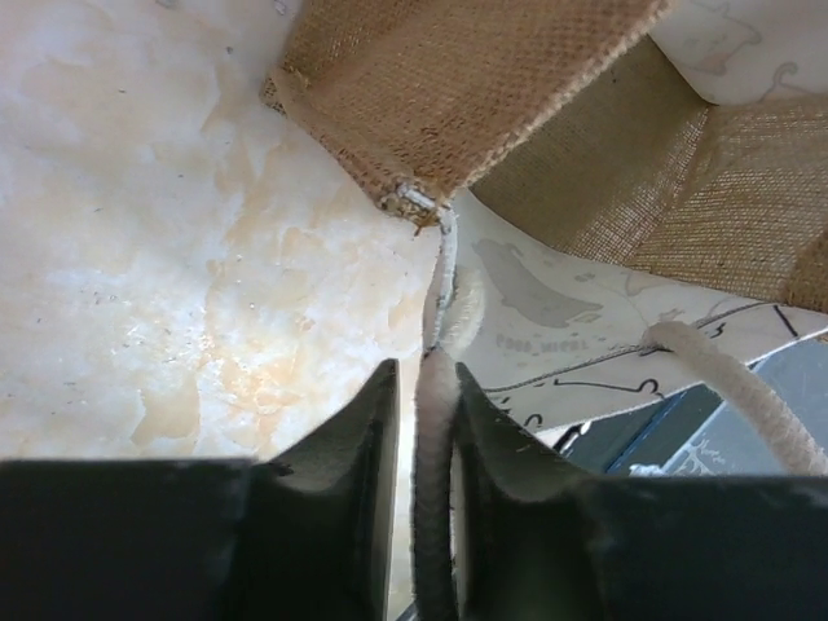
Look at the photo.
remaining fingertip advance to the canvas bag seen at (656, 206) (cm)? 14.0 centimetres
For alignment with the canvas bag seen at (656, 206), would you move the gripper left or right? right
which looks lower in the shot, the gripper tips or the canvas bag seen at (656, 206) the gripper tips
